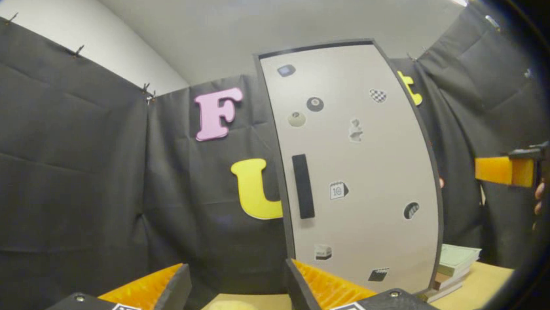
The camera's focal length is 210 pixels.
distance from camera to pixel column 204, row 265? A rough figure will do.
850 millimeters

distance from camera to pixel column 260, row 112? A rough figure will do.
1086 millimeters

distance from camera to pixel column 175, row 97? A rough figure will do.
1199 millimeters

distance from camera to pixel column 93, row 226? A rough figure will do.
606 millimeters

distance from camera to pixel column 126, row 204? A rough figure will do.
827 millimeters

